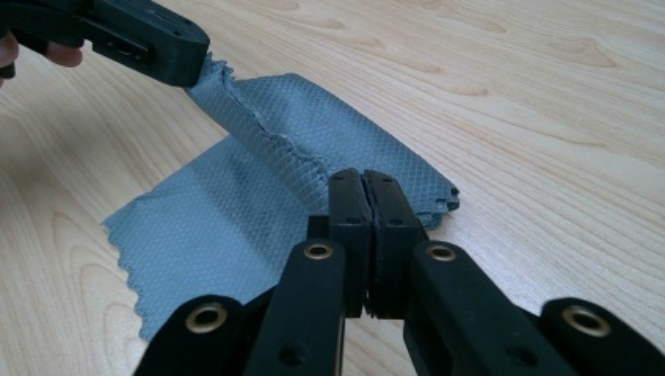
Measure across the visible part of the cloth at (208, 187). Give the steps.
True span ≈ 15.1 cm
Edge pixels: (108, 228), (373, 122)
Span in the image = √((373 − 108)² + (228 − 122)²) = 285 px
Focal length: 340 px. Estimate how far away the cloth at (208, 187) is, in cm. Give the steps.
Distance from the camera = focal length × true span / span in the image = 340 × 15.1 / 285 = 18.0 cm
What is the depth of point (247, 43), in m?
0.258
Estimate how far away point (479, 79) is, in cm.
20.7
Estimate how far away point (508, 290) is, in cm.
14.2
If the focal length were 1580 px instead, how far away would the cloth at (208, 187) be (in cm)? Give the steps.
Distance from the camera = focal length × true span / span in the image = 1580 × 15.1 / 285 = 83.7 cm
